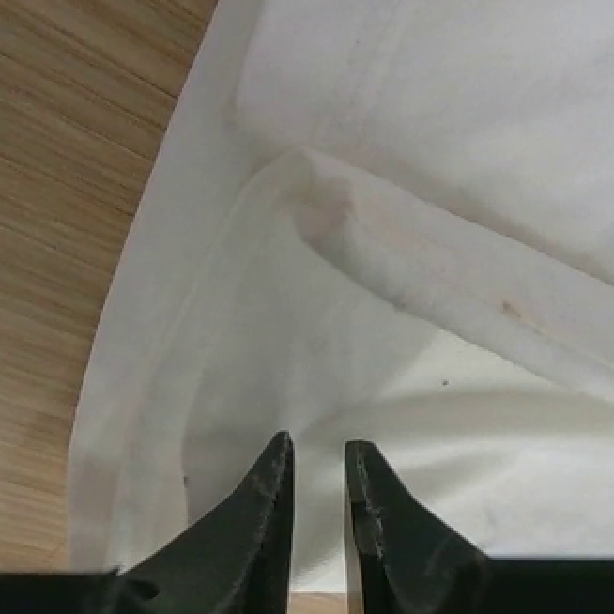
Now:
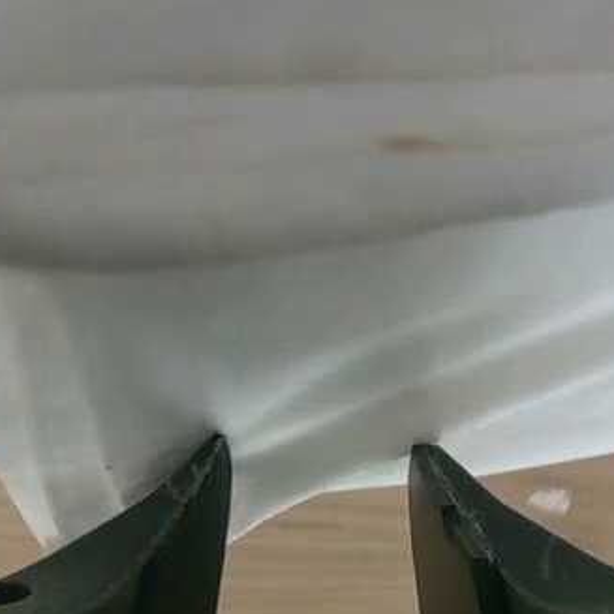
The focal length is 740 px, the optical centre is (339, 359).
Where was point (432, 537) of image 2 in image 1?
on the gripper
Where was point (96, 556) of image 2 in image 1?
on the gripper
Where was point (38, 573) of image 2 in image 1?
on the gripper
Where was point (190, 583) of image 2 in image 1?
on the gripper
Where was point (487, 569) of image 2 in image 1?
on the gripper
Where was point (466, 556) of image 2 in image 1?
on the gripper
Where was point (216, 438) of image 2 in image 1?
on the gripper
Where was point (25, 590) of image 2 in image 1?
on the gripper
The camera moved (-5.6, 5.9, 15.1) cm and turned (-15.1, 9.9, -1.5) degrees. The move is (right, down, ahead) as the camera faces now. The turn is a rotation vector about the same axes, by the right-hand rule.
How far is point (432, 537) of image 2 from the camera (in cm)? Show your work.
Match in image 1: it moves with the camera, so can't triangulate
Estimated depth ~ 11.4 cm
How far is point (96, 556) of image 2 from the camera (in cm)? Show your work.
Match in image 1: it moves with the camera, so can't triangulate
Estimated depth ~ 8.6 cm
